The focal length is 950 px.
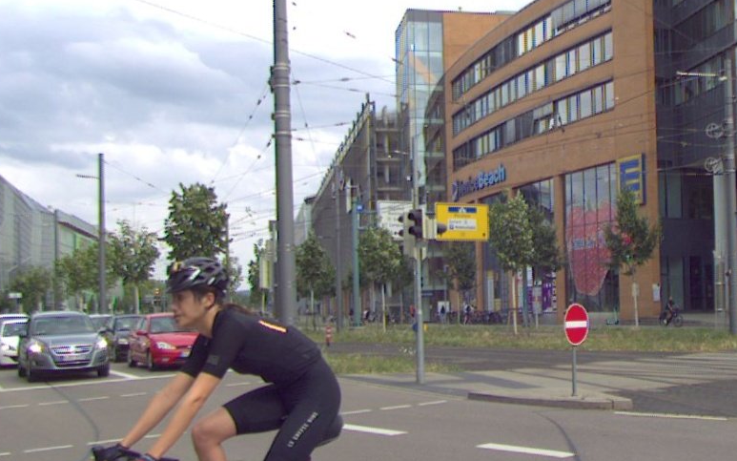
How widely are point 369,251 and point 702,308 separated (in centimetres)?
2236

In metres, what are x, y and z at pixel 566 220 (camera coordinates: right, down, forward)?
(14.23, -0.68, 66.27)

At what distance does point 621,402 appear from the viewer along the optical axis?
1313 cm

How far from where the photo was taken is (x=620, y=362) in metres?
22.9

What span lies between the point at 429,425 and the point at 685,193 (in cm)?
5303

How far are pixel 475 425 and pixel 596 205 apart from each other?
53.6 m

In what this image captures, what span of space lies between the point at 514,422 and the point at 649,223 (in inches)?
1916

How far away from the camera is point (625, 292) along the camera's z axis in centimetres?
5931

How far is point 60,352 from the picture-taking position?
886 inches

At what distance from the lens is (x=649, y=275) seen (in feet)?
188

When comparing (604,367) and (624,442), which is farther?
(604,367)

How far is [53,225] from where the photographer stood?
79552mm

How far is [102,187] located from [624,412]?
143 ft

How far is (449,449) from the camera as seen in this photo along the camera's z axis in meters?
9.73

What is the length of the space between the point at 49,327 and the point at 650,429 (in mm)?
18159

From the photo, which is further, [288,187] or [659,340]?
[659,340]

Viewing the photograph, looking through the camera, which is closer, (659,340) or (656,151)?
(659,340)

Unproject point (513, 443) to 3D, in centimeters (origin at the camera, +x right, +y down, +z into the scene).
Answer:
(155, 218, 985)

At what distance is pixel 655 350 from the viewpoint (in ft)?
89.4

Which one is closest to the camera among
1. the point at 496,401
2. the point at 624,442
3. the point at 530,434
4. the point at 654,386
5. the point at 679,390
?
the point at 624,442

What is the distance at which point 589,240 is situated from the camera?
2502 inches

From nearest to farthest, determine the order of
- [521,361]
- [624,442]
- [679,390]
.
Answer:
1. [624,442]
2. [679,390]
3. [521,361]

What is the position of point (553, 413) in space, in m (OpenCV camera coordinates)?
(2.45, 2.31, 12.13)
